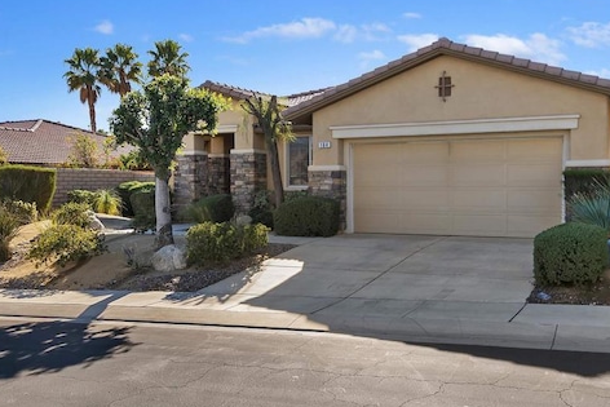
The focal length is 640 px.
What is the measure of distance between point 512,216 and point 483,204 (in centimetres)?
71

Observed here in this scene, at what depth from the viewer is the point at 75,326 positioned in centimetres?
916

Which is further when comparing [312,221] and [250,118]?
[250,118]

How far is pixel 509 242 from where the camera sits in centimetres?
1394

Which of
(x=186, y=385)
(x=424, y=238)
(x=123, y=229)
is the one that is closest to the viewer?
(x=186, y=385)

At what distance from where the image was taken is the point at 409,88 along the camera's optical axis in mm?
15538

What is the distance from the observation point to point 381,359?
21.7 feet

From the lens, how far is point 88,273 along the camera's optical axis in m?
13.0

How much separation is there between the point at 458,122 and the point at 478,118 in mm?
487

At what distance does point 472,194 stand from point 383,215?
93.2 inches

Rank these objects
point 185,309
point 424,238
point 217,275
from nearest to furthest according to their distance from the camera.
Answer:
point 185,309 < point 217,275 < point 424,238

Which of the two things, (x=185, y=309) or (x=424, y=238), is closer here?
(x=185, y=309)

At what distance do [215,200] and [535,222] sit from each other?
9.40m

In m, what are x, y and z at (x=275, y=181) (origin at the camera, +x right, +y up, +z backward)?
(-0.75, 0.57, -16.85)

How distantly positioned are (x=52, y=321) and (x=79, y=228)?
5.07m

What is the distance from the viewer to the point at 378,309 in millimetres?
8912

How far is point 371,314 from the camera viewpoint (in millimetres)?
8628

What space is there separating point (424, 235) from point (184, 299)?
704 cm

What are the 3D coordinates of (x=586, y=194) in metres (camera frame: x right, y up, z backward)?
(5.72, 0.18, -12.87)

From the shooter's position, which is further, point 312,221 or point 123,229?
point 123,229

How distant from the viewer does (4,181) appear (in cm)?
1920

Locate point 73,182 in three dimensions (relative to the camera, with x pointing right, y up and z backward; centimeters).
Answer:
(-863, 77, -2442)

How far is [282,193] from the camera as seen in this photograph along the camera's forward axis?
56.2ft
